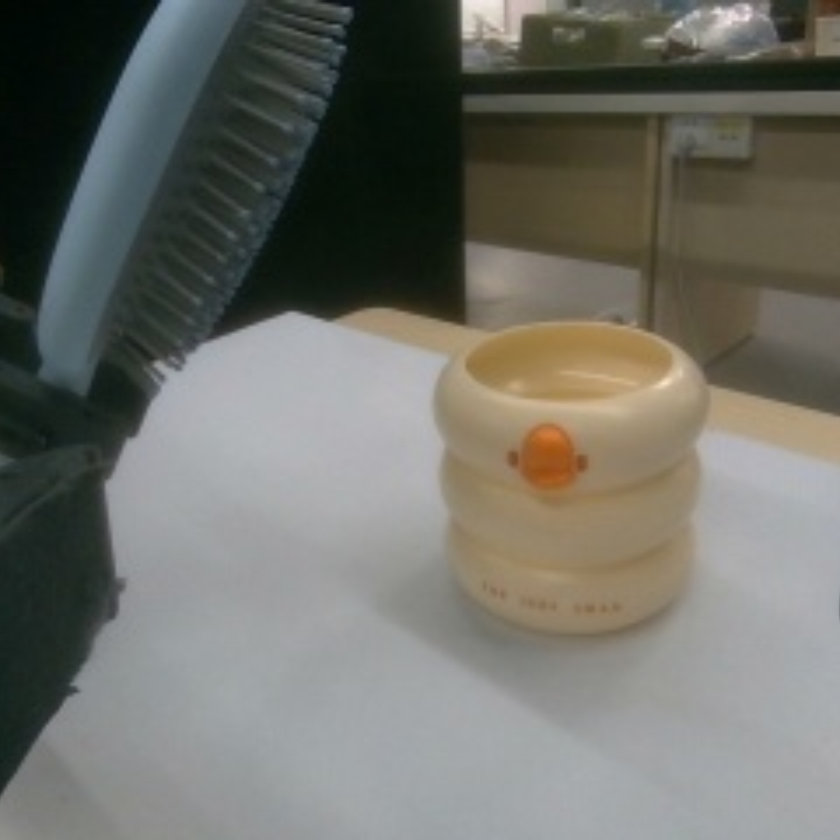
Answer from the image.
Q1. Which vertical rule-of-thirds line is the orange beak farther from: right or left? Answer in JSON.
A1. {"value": "left"}

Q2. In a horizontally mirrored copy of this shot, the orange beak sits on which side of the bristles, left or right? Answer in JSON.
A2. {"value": "left"}

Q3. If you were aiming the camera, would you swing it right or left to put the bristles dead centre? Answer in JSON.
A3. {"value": "left"}

